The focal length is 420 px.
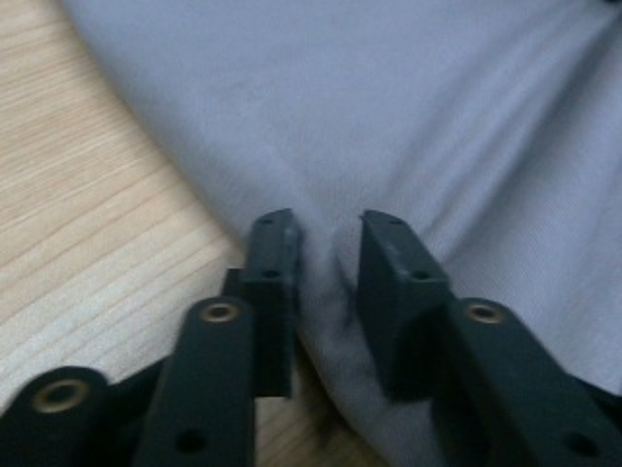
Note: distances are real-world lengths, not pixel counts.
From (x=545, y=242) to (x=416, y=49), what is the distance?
95mm

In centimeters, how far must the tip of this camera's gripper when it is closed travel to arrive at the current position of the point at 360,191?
2.1

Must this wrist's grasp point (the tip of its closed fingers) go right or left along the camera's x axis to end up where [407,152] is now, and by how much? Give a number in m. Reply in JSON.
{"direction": "right", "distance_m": 0.025}

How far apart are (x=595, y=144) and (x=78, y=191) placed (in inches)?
6.16

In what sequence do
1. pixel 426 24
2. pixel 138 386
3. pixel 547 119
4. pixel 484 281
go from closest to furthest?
1. pixel 138 386
2. pixel 484 281
3. pixel 547 119
4. pixel 426 24

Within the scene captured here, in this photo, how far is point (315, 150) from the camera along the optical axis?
0.406 ft

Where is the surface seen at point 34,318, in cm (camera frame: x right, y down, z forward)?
(-7.1, 2.2, 10.4)

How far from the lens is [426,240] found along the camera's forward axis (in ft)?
0.35

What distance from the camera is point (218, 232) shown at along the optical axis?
110 mm

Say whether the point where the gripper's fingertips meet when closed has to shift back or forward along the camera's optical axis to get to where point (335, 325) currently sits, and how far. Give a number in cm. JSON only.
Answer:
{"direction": "back", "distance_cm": 2.2}

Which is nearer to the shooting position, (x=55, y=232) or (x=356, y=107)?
(x=55, y=232)

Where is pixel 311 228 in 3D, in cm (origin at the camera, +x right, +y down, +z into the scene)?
(0.0, -0.1, 10.3)

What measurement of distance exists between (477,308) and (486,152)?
73 mm

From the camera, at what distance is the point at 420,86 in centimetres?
14.9

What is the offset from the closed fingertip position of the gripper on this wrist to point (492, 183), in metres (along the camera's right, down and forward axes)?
(0.048, -0.022, 0.007)

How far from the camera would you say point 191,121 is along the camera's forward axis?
121 mm

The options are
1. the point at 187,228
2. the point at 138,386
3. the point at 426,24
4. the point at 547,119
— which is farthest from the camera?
the point at 426,24

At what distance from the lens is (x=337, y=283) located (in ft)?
0.32

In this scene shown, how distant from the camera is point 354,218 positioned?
108mm

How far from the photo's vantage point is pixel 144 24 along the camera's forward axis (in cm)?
15.2

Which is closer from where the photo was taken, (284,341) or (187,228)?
(284,341)

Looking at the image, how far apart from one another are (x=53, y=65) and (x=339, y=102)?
0.11 metres

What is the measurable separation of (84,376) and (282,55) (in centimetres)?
12.7

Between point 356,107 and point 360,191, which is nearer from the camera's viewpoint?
point 360,191

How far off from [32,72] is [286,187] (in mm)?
111

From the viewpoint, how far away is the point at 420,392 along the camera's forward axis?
0.260 ft

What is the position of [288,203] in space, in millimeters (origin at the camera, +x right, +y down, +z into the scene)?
(-6, -8, 108)
